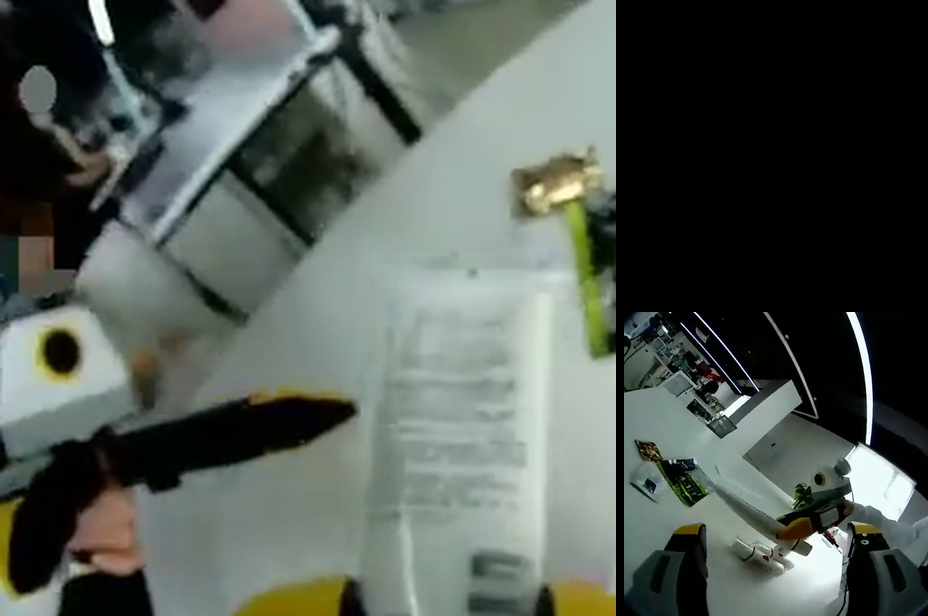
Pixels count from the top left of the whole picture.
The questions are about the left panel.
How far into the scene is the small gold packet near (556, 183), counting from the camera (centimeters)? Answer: Around 29.6 centimeters
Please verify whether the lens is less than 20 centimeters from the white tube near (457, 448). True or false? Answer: True
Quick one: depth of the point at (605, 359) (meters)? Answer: Around 0.203 meters
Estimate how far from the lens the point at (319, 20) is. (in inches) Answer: Around 17.4 inches
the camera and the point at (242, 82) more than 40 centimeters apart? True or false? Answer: True
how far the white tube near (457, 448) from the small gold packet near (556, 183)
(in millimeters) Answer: Around 261 millimeters
